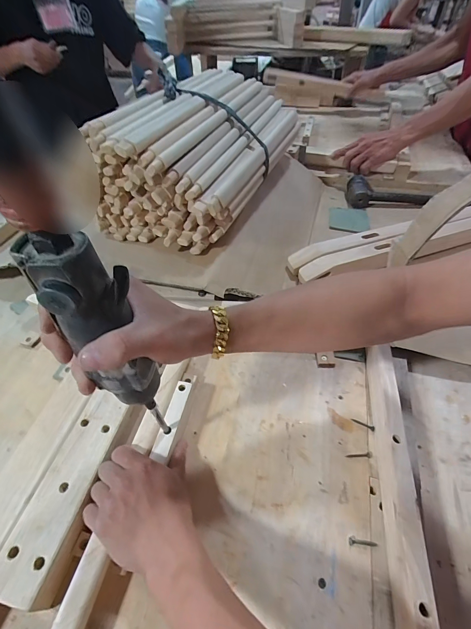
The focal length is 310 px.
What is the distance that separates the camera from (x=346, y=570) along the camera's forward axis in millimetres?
311

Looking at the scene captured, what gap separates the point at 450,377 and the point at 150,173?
54.4cm

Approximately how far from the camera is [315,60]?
50.74 inches

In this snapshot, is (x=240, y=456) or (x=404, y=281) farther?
(x=240, y=456)

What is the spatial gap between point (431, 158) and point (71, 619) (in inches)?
46.41

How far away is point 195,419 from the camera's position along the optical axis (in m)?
0.416

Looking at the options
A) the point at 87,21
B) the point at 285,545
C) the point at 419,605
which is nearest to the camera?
the point at 419,605

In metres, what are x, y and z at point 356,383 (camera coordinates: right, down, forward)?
(0.177, 0.100, 0.448)

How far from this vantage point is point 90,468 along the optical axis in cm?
34.5

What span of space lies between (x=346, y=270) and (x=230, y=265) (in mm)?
213

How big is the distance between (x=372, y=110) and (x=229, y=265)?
3.669 feet

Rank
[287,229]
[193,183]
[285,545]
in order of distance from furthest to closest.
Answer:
[287,229], [193,183], [285,545]

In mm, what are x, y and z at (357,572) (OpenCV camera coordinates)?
(124, 260, 310)

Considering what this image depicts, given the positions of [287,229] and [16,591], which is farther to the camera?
[287,229]

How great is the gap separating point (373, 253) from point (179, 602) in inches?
22.37

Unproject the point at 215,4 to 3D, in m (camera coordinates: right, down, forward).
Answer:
(-0.086, -1.334, 1.321)

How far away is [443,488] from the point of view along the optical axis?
0.372m

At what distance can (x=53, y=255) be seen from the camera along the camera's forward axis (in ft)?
0.535

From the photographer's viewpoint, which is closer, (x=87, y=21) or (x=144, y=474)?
(x=144, y=474)

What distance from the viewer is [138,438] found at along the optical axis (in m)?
0.365

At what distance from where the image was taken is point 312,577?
1.011 ft

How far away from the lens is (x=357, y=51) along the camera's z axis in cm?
115.8

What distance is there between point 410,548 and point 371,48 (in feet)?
5.258
